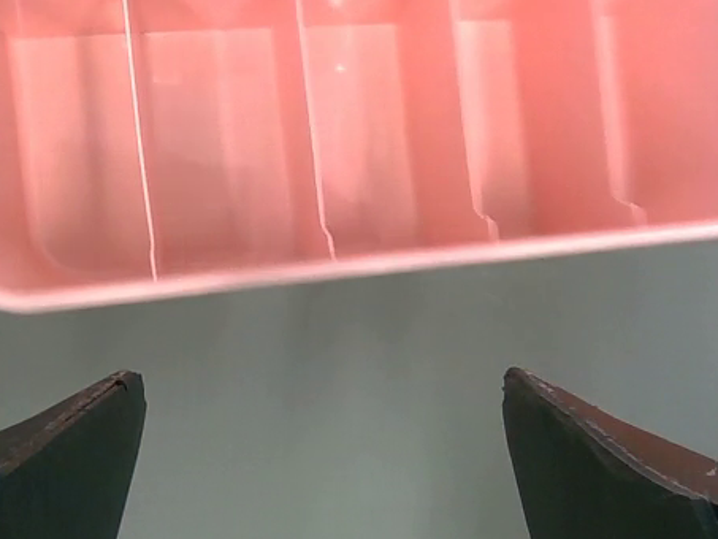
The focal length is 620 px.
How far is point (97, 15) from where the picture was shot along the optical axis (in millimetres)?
249

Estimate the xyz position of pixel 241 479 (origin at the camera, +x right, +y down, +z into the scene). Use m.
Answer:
(-0.053, 0.095, 0.272)

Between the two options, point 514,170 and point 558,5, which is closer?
point 558,5

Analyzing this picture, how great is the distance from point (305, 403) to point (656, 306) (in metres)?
0.187

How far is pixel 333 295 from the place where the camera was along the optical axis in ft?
0.936

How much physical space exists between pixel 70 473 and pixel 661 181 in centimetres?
26.6

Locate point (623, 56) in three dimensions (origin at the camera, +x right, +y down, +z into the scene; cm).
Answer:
(11.6, -9.3, 28.4)

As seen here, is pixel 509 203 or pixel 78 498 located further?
pixel 509 203

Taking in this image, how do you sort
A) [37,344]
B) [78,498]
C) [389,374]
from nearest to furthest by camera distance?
[78,498] < [37,344] < [389,374]

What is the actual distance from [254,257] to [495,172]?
0.122 m

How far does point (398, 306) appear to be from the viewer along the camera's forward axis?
0.292m

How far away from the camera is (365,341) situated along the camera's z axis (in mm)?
288

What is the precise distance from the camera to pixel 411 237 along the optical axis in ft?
0.957

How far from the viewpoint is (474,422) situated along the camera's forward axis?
29.9cm

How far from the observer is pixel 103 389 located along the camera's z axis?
0.124m

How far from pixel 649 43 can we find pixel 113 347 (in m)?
0.265

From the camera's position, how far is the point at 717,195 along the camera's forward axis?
0.850 feet

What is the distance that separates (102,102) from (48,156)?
0.033 m

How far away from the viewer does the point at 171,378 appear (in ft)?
0.876

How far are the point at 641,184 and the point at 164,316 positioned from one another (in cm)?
22.2

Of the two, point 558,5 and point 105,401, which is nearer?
point 105,401

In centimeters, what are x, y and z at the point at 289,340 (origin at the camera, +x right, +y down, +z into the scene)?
(-3.2, 3.2, 28.0)

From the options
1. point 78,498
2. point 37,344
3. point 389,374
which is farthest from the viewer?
point 389,374
